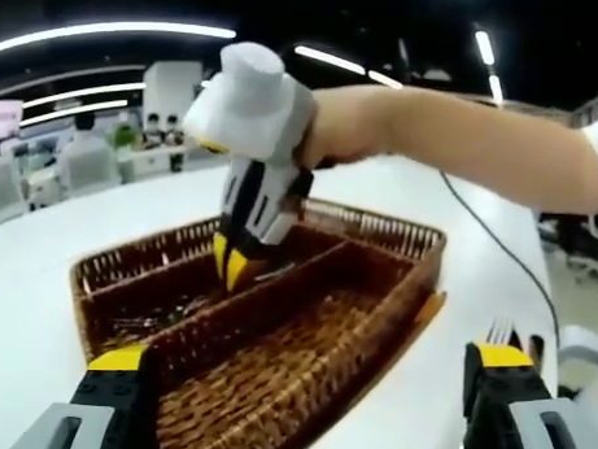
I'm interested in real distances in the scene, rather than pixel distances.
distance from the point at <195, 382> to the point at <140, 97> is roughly 4143 mm
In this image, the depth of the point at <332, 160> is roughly 215 mm.
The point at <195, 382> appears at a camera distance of 152 mm.
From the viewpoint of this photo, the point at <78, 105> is 2521 mm away.
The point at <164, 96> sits 3053 mm from the camera.
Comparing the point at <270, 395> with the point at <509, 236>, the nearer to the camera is the point at <270, 395>.
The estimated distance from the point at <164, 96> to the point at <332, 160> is 3758 mm.
